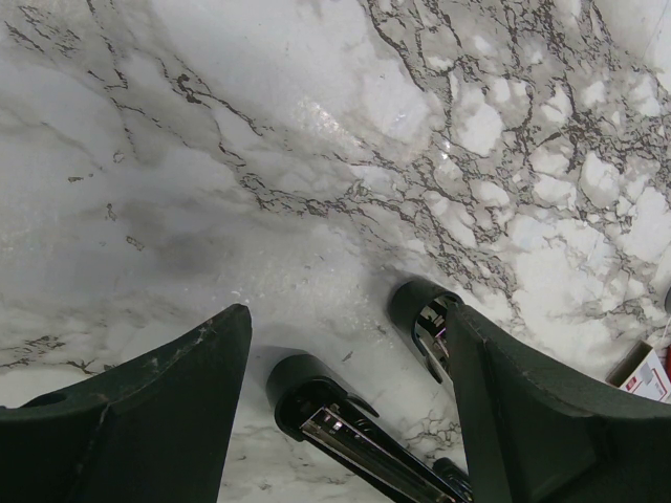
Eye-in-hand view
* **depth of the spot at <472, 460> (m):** 0.111
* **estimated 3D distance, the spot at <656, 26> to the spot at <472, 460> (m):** 0.229
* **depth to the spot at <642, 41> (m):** 0.211
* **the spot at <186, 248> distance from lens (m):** 0.163
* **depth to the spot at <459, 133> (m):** 0.190
